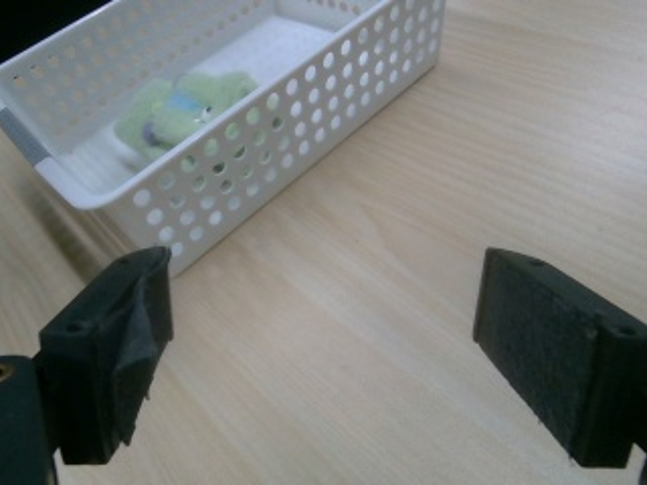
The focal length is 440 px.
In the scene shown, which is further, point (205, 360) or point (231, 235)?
point (231, 235)

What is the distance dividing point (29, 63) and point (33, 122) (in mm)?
45

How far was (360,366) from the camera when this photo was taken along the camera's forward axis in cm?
21.9

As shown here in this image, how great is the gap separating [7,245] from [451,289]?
30.9 cm

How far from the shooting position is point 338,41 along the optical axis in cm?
24.9

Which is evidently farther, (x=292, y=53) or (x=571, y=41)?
(x=292, y=53)

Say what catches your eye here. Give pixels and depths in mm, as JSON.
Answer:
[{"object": "green plush toy", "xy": [178, 112], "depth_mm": 291}, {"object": "white basket", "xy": [259, 172], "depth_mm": 265}, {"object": "bare bench", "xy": [419, 182], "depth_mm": 284}]

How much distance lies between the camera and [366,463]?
19.4 centimetres

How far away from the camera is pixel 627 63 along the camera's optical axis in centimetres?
32.2

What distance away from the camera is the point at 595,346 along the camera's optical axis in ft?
0.234

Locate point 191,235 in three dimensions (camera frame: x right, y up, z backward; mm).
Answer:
(-78, 4, -252)

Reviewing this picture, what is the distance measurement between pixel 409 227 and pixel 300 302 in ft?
0.258

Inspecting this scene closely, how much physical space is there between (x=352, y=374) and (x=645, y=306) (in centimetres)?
14.1

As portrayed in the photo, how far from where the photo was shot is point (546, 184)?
27.0 centimetres

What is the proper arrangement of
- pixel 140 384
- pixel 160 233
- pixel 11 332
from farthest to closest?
pixel 11 332 > pixel 160 233 > pixel 140 384

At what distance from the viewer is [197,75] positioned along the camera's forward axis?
0.997 feet

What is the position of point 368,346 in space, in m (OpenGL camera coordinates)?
(0.023, -0.053, -0.225)

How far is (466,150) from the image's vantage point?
29.5 centimetres
